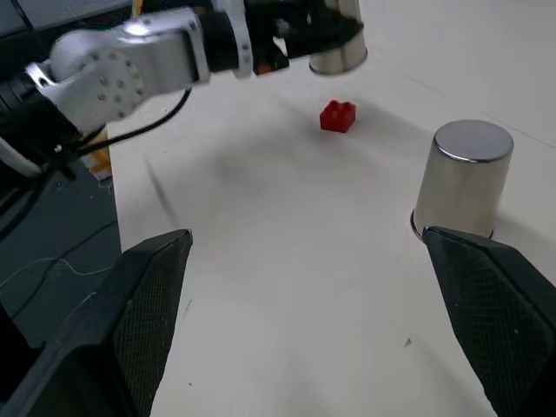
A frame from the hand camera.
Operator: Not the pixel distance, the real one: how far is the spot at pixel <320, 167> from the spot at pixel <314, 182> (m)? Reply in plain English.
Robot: The Euclidean distance from the spot at pixel <320, 167> to the spot at pixel <314, 182> measures 0.025 m.
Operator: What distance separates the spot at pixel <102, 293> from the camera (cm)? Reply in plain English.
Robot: Along the camera's viewing axis, the spot at pixel <102, 293> is 6.5 cm out.
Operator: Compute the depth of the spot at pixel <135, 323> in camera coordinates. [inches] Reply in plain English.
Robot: The spot at pixel <135, 323> has a depth from the camera of 2.5 in.
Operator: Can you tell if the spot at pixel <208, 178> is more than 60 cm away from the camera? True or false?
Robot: False
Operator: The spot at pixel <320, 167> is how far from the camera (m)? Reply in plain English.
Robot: The spot at pixel <320, 167> sits 0.351 m from the camera.
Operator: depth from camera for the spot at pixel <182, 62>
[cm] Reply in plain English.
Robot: From the lens, the spot at pixel <182, 62> is about 28.4 cm away.
